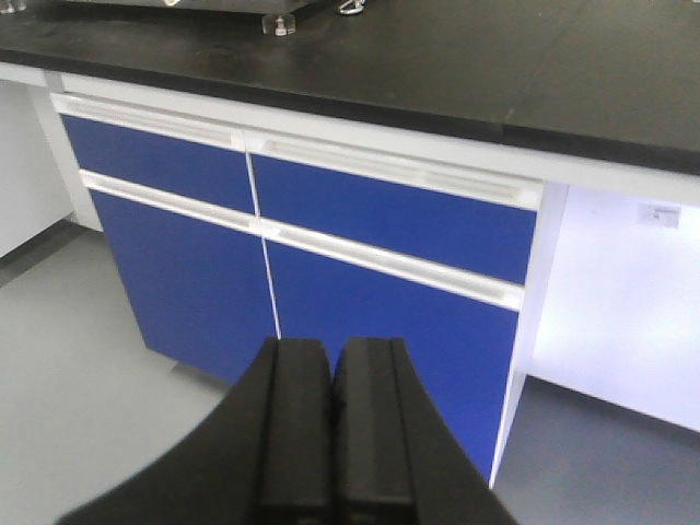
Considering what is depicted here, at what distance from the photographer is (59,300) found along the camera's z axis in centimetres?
163.2

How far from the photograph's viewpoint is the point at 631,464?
1116 millimetres

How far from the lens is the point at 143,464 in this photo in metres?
1.075

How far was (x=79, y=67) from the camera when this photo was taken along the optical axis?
825 mm

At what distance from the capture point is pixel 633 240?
943mm

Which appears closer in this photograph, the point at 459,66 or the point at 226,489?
the point at 226,489

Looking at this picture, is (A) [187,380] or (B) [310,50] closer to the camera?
(B) [310,50]

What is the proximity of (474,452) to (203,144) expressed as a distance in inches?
24.49

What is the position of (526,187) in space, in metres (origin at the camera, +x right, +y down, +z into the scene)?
(0.204, -0.055, 0.585)

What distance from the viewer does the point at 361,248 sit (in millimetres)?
763

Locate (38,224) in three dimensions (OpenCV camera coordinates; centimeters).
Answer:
(-94.0, -4.3, 171.4)

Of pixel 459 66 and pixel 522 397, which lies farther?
pixel 522 397

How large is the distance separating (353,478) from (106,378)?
1465 millimetres

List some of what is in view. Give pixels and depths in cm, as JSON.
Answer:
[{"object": "blue cabinet doors", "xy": [383, 219], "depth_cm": 70.9}]

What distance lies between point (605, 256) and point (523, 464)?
473 mm

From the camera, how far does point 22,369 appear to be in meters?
1.427

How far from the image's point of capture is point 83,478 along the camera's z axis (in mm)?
1154

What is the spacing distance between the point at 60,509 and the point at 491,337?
92.0 cm
